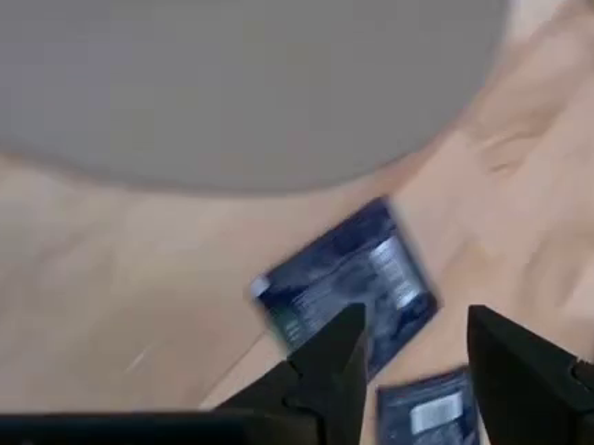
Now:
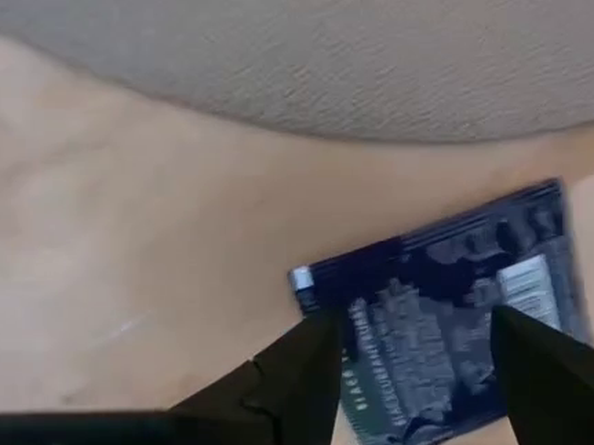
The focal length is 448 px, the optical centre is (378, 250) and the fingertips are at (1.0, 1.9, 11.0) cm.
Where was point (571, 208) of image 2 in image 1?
[396, 210]
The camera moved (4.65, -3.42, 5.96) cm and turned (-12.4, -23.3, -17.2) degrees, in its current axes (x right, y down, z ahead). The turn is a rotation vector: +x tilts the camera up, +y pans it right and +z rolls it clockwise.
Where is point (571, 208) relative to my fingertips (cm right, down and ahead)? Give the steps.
Same point in image 1: (396, 210)
Lens distortion: small
With the camera's turn undone = (396, 210) rotated by (12.4, 23.3, 17.2) degrees = (626, 137)
Shift in y = 137 - 208 = -71 px
Pixels from centre = 137 - 250 = -113 px
Depth = (focal length * move down - pixels from centre * move ahead) / shift = (448 * (-3.42) - (-113) * 5.96) / (-71) = (-1532.16 - (-673.48)) / (-71) = -858.68 / (-71) = 12.1 cm
Right of the camera = (x - centre x) * depth / focal length = (571 - 378) * 12.1 / 448 = 5.2 cm
Down from the camera = (y - centre y) * depth / focal length = (208 - 250) * 12.1 / 448 = -1.1 cm
Offset = (right, down, depth) - fingertips = (5.2, -1.1, 12.1) - (1.0, 1.9, 11.0) = (4.2, -3.0, 1.1) cm
Between the fingers? no
